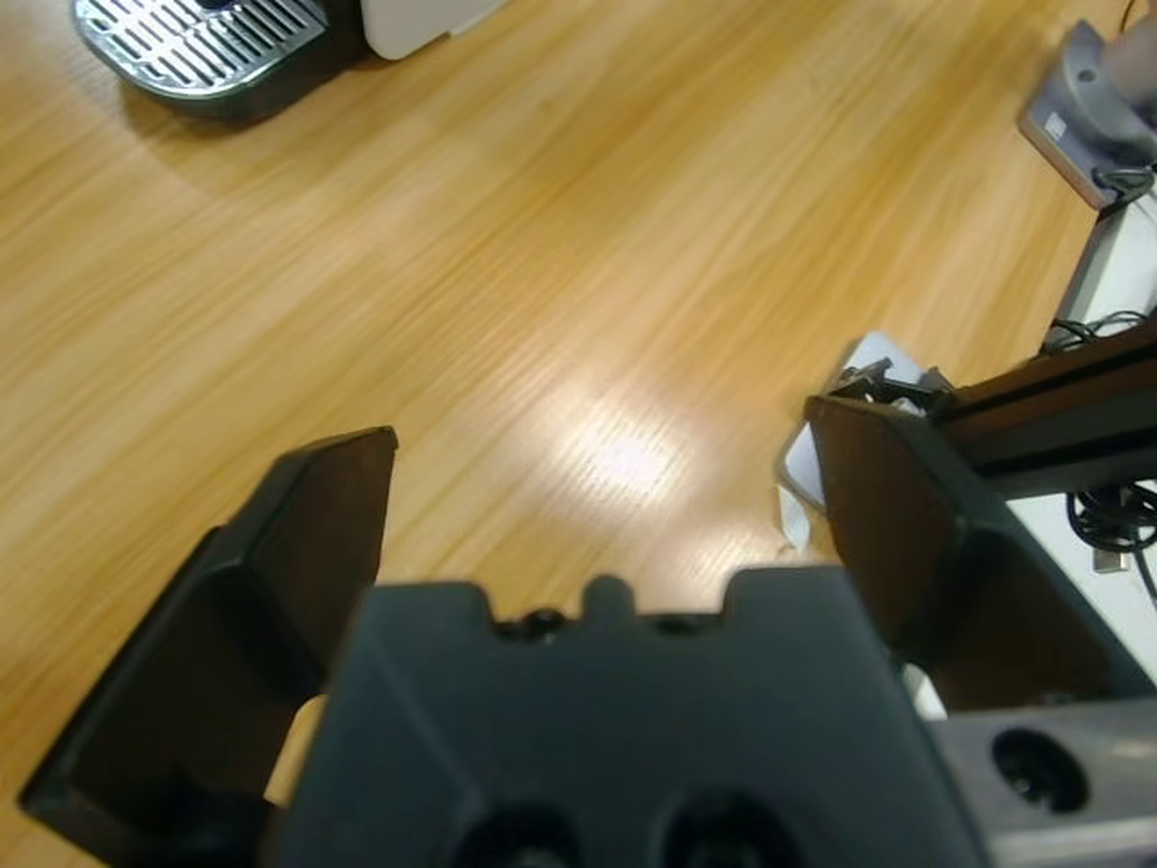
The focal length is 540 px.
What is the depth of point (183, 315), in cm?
21.3
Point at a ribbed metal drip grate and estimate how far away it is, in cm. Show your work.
Pixel: (201, 37)
Edge pixels: (94, 47), (295, 47)
Size in the image = 295 - 94 = 201 px
Actual size ~ 7.6 cm
Distance = focal length * actual size / size in the image = 540 * 7.6 / 201 = 20.4 cm
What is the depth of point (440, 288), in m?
0.25
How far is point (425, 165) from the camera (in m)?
0.26
